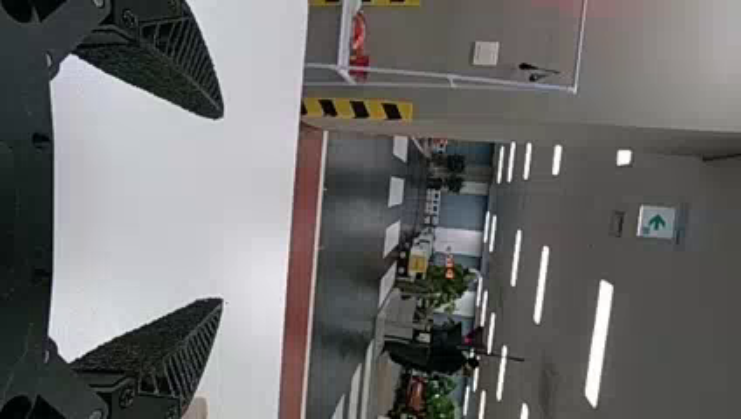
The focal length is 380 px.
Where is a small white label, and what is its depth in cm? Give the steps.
Position in the image: (657, 217)
Edges: (657, 206), (657, 238)
Size in pixels = 238 - 206 = 32 px
Physical size ≈ 22.6 cm
Distance = focal length · physical size / size in pixels = 380 · 22.6 / 32 = 268.4 cm
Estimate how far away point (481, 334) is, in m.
6.513
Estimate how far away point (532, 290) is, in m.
6.795
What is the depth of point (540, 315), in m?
6.016
